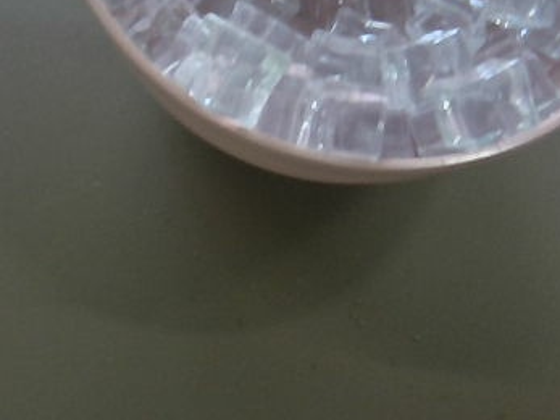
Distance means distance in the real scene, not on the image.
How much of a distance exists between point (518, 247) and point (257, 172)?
11.1 cm

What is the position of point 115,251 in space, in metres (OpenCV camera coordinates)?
(-0.064, 0.016, 0.290)

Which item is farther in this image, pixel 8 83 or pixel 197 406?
pixel 8 83

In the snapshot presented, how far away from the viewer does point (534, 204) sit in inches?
12.82

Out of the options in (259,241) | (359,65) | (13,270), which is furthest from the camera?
(259,241)

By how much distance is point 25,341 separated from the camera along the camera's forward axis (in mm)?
273

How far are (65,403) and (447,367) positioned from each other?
0.147 m

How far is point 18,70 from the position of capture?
305 mm

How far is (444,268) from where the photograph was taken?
1.020 ft

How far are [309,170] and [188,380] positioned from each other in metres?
0.101

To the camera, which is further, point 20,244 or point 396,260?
point 396,260

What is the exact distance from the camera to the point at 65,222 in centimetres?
29.0

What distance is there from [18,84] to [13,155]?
3.2cm

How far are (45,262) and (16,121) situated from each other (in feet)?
0.199

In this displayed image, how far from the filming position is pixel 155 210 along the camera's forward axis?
0.297 metres

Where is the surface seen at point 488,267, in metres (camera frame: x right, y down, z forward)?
(0.083, 0.023, 0.314)

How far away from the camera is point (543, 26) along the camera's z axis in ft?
0.875

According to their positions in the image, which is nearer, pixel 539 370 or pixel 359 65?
pixel 359 65

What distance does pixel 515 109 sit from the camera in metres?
0.252

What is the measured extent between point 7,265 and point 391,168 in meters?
0.153

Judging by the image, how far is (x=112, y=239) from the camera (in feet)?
0.954

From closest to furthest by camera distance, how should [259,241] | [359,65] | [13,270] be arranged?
[359,65], [13,270], [259,241]

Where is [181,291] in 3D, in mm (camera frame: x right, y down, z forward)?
(-38, 32, 290)
